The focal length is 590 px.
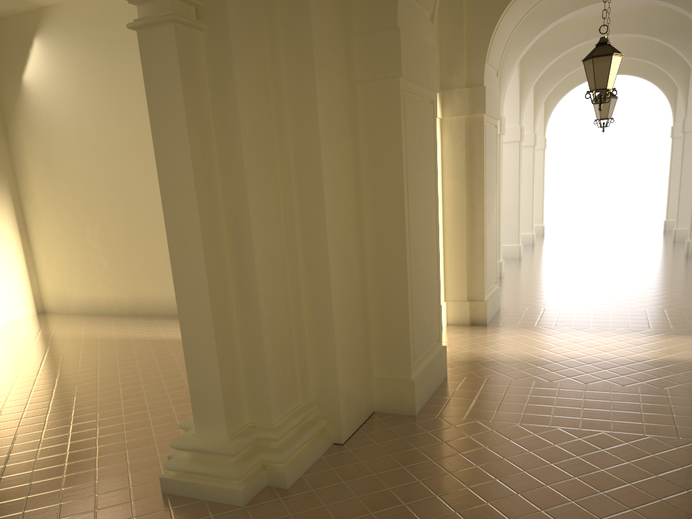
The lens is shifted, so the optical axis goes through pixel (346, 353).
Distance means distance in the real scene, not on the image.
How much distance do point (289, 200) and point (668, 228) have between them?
904 inches

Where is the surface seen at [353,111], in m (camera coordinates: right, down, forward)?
(0.07, -2.44, 5.96)

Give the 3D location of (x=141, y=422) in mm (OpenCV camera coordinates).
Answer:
(-2461, 828, 7124)

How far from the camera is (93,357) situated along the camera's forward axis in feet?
34.0

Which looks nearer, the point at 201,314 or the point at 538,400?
the point at 201,314

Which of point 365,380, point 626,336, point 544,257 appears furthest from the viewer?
point 544,257

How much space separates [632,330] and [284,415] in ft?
21.9

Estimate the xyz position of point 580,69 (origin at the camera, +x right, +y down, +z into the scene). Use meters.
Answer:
(9.29, -11.26, 23.47)

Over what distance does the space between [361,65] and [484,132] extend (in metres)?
4.58

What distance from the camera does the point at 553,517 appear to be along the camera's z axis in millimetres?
4560

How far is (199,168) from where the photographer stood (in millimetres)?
4698

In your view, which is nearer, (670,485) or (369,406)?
(670,485)

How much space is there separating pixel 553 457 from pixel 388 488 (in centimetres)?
162

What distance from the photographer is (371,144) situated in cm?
615

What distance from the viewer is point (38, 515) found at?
16.9 feet

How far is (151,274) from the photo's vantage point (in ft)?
44.2

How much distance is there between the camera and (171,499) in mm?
5241

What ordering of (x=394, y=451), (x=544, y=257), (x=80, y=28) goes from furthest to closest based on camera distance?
(x=544, y=257), (x=80, y=28), (x=394, y=451)

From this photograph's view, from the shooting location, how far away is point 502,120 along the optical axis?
14.5 metres

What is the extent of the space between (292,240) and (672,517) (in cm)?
391

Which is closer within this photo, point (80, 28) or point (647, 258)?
point (80, 28)

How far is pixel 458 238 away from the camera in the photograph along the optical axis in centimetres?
1043

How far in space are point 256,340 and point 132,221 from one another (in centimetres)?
938
